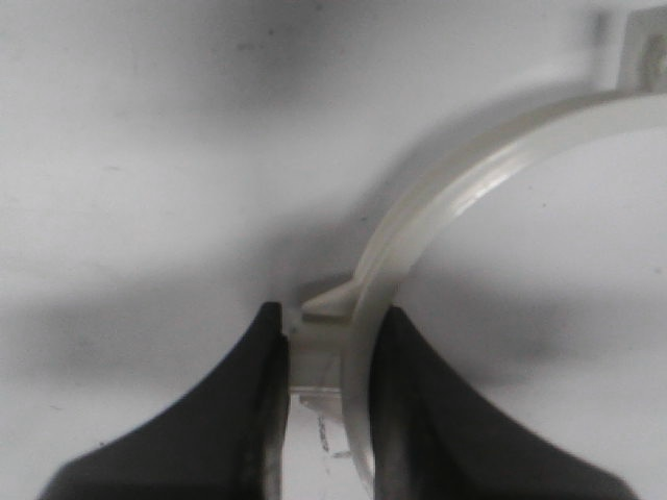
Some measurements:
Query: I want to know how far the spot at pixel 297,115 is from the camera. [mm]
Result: approx. 115 mm
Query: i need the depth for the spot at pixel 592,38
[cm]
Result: approx. 11.7 cm
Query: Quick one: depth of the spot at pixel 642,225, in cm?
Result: approx. 13.6 cm
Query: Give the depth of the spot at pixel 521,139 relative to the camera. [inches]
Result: approx. 4.2 in
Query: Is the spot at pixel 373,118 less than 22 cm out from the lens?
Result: yes
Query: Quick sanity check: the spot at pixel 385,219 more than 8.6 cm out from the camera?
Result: yes
